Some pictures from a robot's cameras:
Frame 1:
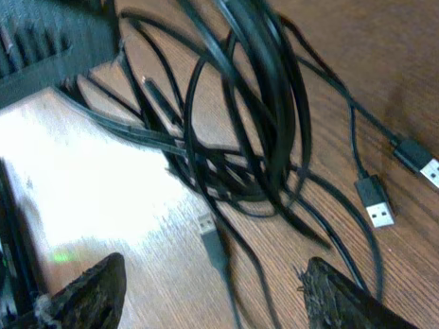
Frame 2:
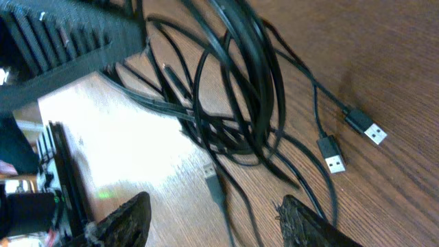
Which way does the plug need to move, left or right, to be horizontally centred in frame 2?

Left.

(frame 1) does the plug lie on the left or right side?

Right.

